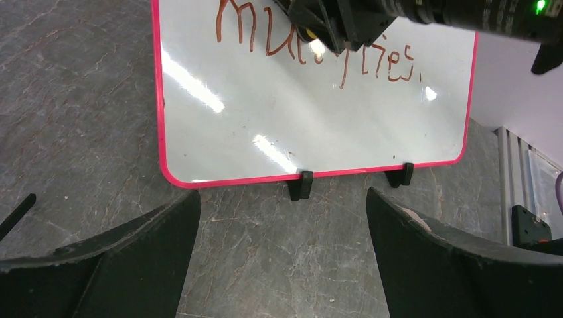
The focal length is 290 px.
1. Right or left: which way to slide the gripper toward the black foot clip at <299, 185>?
Right.
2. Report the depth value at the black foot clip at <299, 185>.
Roughly 0.311 m.
